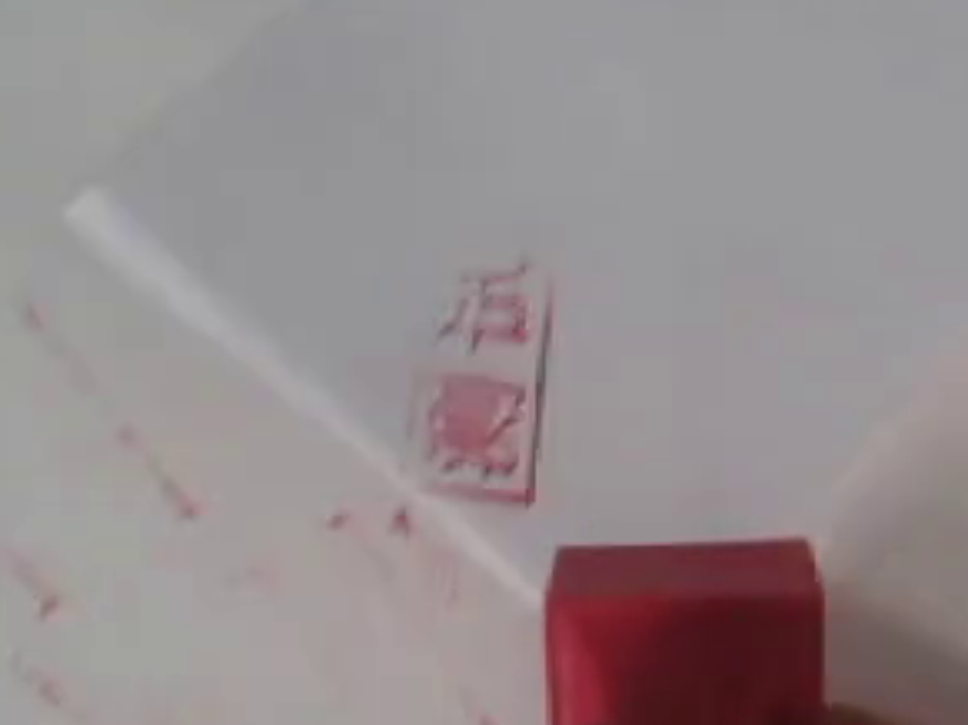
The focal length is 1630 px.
1. Report the longest visible dimension of the red stamp at (484, 377). Use mm.
34 millimeters
2. How much is the width of the red stamp at (484, 377), in mm?
18 millimeters
3. Estimate depth: the white paper. Use mm.
262 millimeters
